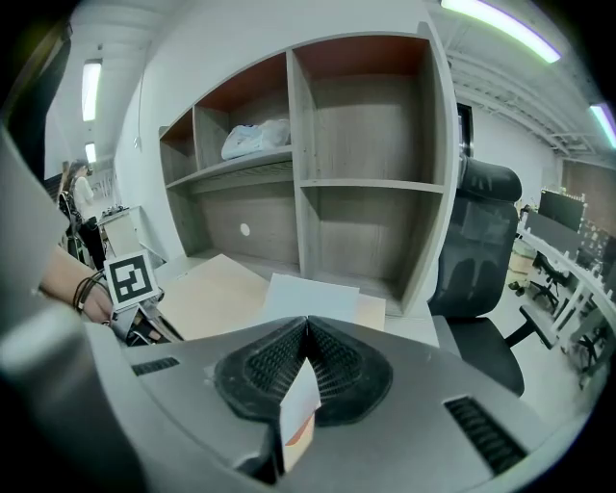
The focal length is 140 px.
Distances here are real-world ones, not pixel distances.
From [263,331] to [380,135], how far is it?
1.328 feet

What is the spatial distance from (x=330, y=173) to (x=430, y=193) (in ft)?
0.76

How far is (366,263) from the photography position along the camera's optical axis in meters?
0.42

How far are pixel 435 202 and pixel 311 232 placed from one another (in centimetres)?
26.4

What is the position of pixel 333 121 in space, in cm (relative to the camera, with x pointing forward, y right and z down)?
(28.3, 6.4, -30.1)

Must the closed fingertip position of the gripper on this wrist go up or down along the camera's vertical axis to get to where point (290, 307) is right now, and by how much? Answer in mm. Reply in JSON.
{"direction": "down", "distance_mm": 76}

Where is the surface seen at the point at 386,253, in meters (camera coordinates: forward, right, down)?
(0.380, 0.225, 0.019)

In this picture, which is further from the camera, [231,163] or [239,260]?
[239,260]

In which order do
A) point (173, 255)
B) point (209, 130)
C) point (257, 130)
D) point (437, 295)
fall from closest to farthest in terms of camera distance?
point (257, 130) < point (209, 130) < point (437, 295) < point (173, 255)

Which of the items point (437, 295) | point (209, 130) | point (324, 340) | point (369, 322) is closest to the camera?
point (324, 340)

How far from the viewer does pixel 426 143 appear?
207mm

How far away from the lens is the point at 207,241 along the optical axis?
681mm

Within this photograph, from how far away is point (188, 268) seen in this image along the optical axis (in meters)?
0.51

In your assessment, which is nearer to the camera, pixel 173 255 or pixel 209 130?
pixel 209 130

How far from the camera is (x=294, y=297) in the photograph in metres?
0.31

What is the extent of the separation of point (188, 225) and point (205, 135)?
17.26 inches

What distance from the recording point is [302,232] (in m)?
0.30

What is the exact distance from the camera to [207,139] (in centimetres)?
32.2

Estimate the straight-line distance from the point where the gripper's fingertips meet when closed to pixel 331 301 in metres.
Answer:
0.18

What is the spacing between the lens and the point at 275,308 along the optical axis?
1.013 ft

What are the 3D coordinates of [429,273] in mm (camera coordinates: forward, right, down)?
(233, 242, 53)

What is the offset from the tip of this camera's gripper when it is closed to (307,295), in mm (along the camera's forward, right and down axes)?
(191, 9, 49)

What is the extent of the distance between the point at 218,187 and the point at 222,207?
0.285 feet

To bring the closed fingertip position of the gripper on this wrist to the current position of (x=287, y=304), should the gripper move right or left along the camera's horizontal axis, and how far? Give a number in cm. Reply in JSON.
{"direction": "left", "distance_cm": 3.5}

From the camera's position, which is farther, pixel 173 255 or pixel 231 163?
pixel 173 255

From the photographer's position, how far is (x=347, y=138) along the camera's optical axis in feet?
0.95

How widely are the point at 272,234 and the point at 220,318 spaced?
308 mm
